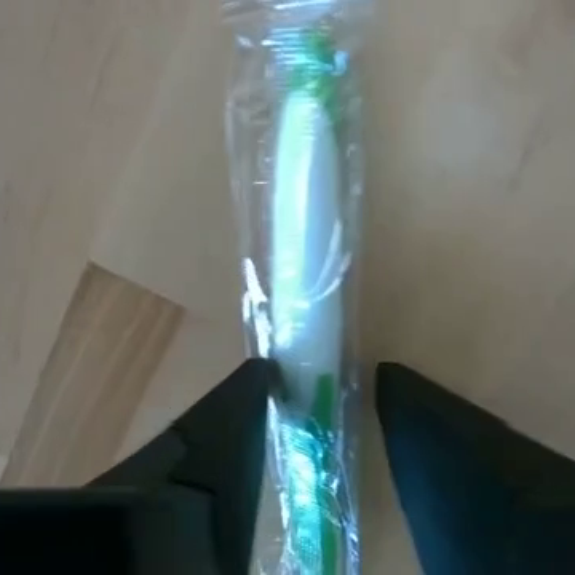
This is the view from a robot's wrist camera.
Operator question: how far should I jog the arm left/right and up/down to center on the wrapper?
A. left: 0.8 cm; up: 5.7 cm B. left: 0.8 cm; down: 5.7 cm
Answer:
A
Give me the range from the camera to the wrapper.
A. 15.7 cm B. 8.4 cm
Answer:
B
